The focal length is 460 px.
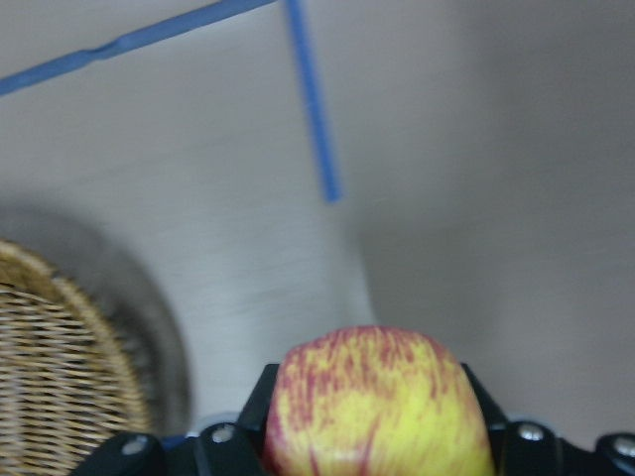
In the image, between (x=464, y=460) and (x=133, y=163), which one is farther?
(x=133, y=163)

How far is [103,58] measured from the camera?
272 millimetres

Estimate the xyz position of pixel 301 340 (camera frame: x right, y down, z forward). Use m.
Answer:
(-0.011, 0.059, 0.270)

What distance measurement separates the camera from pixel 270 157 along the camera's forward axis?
0.868 ft

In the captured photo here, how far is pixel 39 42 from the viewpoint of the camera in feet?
0.900

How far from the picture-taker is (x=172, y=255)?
27.6cm

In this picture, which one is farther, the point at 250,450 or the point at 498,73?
the point at 498,73

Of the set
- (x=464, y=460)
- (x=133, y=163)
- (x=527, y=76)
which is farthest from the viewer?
(x=133, y=163)

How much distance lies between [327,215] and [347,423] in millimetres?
170

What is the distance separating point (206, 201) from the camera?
271 mm

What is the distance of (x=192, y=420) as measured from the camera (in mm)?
281

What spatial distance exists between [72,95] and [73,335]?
14.7 cm

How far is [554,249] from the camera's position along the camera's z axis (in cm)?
24.9

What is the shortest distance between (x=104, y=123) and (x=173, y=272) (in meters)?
0.098

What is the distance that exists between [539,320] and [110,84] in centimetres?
28.1

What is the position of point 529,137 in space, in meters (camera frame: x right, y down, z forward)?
(0.112, -0.055, 0.246)

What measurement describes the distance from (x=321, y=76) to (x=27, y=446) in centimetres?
29.5

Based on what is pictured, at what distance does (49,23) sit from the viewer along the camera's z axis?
27.3cm

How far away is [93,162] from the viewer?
0.911 feet

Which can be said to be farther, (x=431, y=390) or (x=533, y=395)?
(x=533, y=395)

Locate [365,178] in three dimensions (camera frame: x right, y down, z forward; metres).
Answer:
(0.025, -0.034, 0.258)

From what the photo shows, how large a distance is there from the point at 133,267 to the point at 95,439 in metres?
0.112

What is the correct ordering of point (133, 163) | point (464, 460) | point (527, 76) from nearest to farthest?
point (464, 460)
point (527, 76)
point (133, 163)
